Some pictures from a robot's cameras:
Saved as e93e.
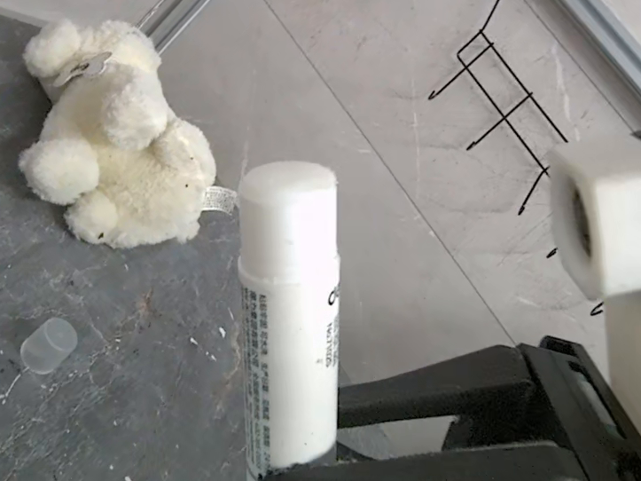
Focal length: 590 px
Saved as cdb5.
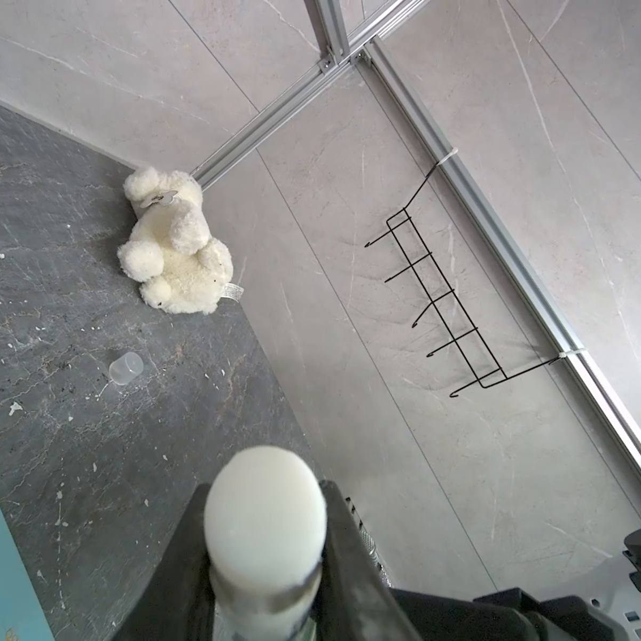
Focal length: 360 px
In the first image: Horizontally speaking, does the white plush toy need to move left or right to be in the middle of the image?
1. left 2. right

2

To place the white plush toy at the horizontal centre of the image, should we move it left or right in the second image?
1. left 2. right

2

